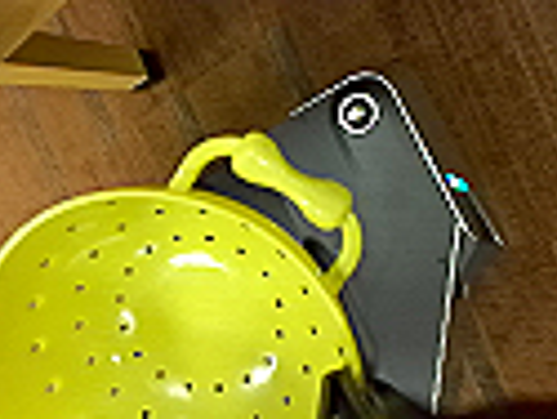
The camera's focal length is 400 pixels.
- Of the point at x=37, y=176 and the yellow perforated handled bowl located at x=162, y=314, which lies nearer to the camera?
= yellow perforated handled bowl located at x=162, y=314
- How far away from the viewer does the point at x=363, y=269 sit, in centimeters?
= 59.0
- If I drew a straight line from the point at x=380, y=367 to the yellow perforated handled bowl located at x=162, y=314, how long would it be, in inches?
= 21.4
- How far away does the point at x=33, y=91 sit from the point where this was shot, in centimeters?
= 133.8
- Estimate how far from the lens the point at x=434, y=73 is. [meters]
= 0.752
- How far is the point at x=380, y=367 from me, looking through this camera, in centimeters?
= 61.5
